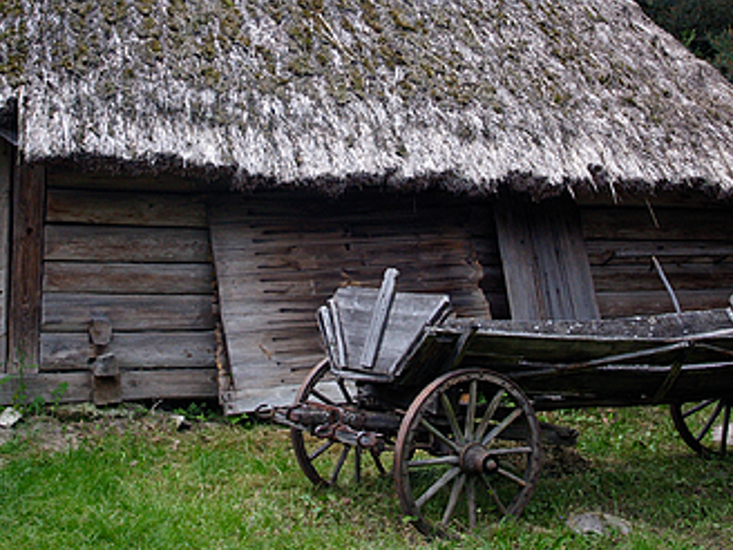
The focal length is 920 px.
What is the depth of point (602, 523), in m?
3.975
